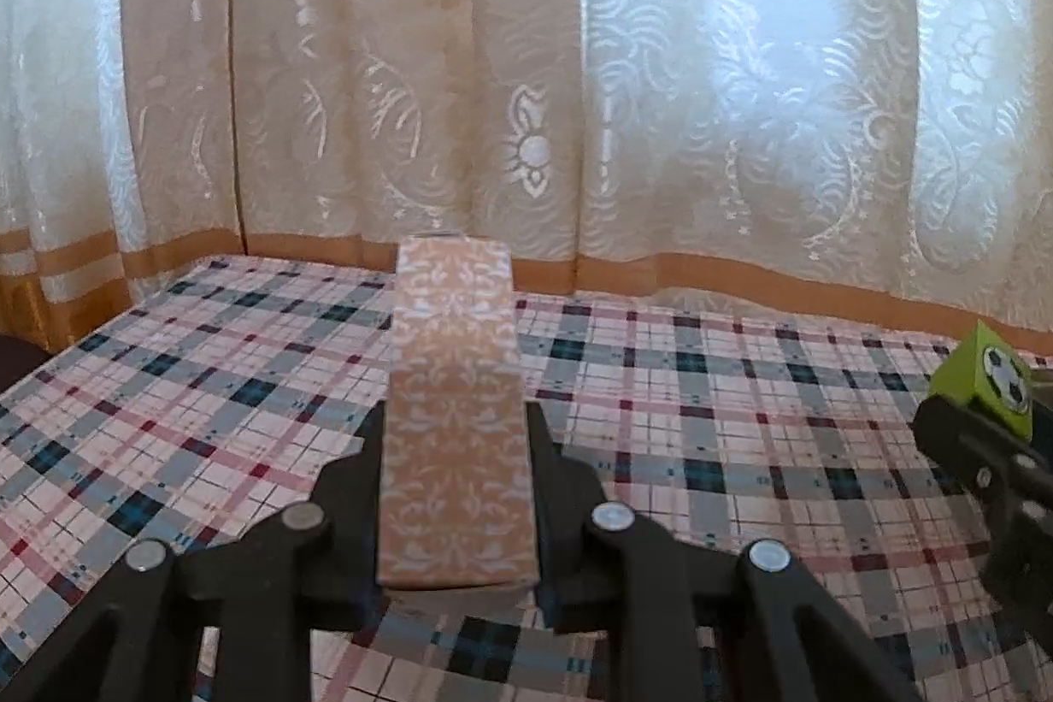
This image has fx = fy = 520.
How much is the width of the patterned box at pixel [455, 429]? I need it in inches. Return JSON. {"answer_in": 1.0}
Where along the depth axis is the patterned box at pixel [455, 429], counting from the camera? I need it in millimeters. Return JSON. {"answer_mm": 89}
